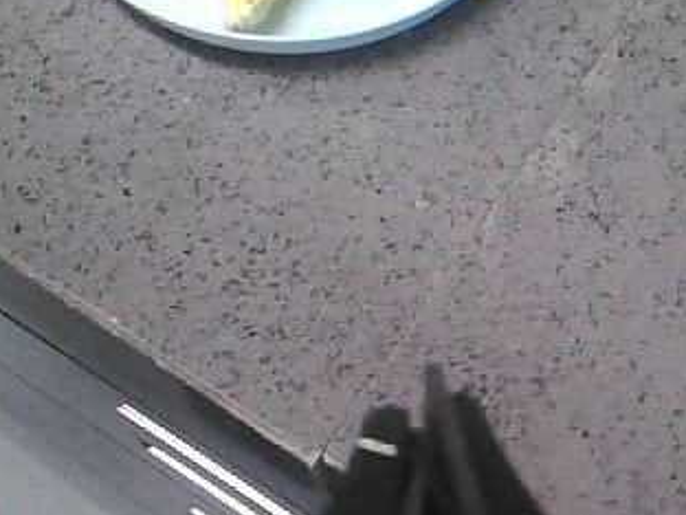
pixel [75, 474] or pixel [572, 221] farther away ... pixel [75, 474]
pixel [610, 135] or pixel [20, 487] farther away ... pixel [20, 487]
pixel [445, 27] or pixel [324, 408] farther away ... pixel [445, 27]
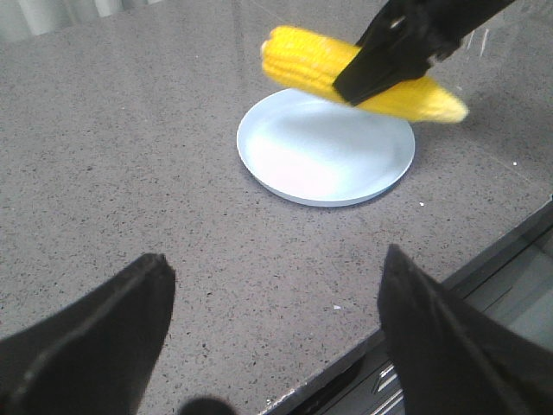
pixel [27, 220] or pixel [468, 42] farther away ... pixel [468, 42]
pixel [85, 86] or pixel [293, 335] farther away ... pixel [85, 86]
pixel [449, 36] or pixel [337, 98] farther away ... pixel [337, 98]
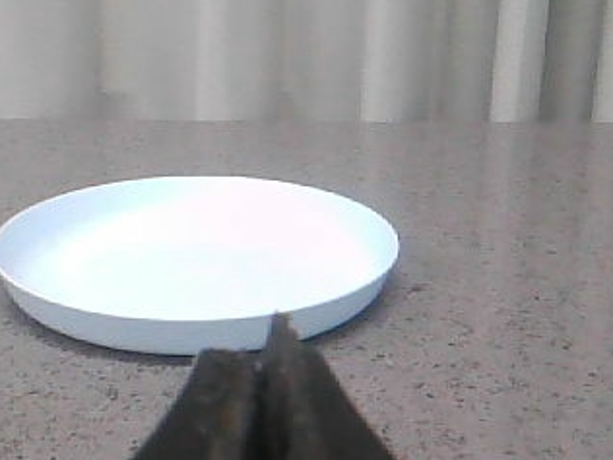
pixel [105, 78] or pixel [144, 202] farther away ... pixel [105, 78]
pixel [526, 406] or pixel [144, 228] farther away ... pixel [144, 228]
pixel [96, 28] or pixel [600, 375] farther away ... pixel [96, 28]
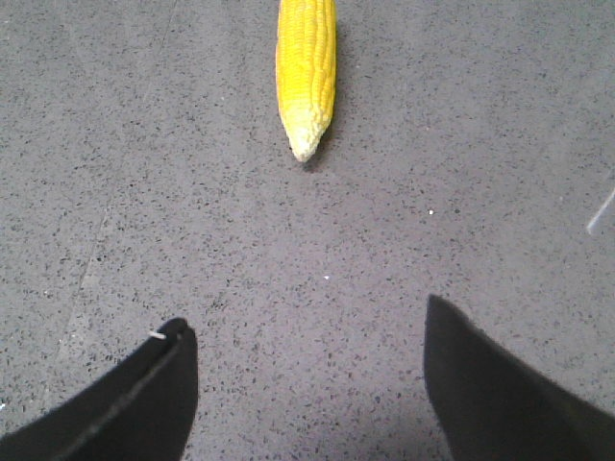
pixel [494, 237] or pixel [481, 109] farther away ... pixel [481, 109]
pixel [295, 138] or pixel [173, 431] farther away ... pixel [295, 138]
pixel [121, 29] or pixel [152, 359] farther away ... pixel [121, 29]
